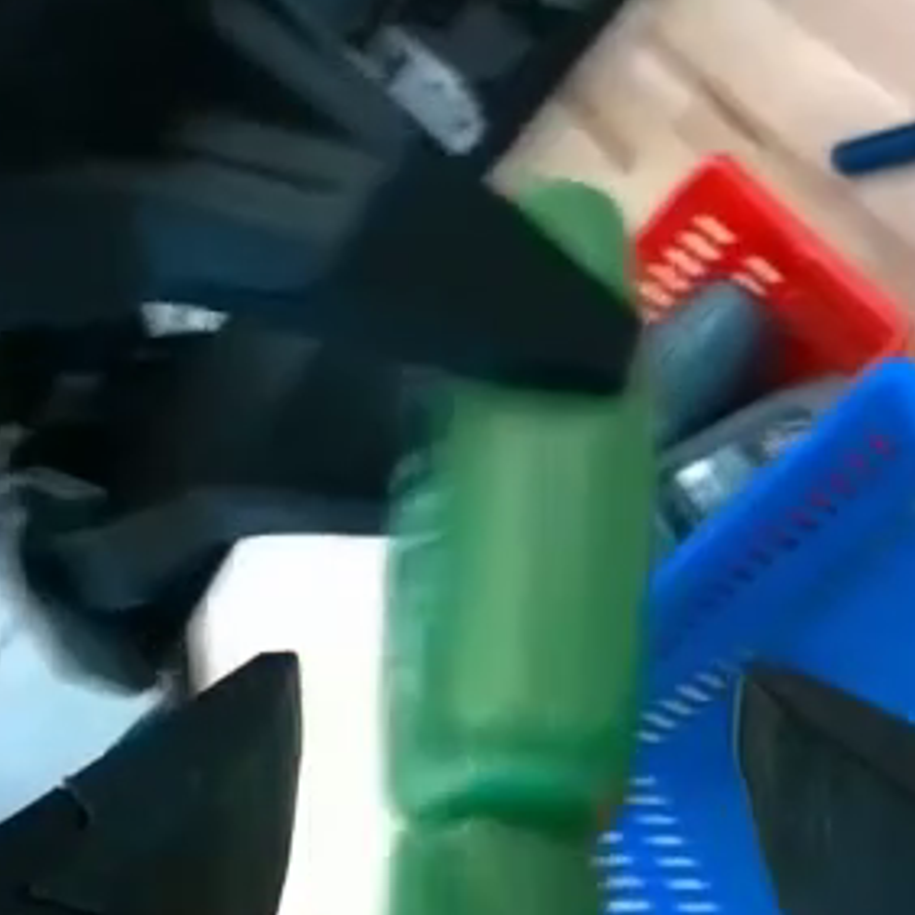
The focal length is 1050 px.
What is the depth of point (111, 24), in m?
0.118
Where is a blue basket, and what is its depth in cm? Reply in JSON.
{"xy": [893, 572], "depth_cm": 28.4}
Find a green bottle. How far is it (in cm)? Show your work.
Location: (527, 491)
Endpoints: (389, 692), (638, 702)
Apparent size = sqrt((638 - 389)^2 + (702 - 692)^2) = 249 px
Physical size ≈ 2.4 cm
Distance from the camera = focal length * physical size / apparent size = 1050 * 2.4 / 249 = 10.1 cm
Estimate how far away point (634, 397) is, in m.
0.111
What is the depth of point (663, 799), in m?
0.295
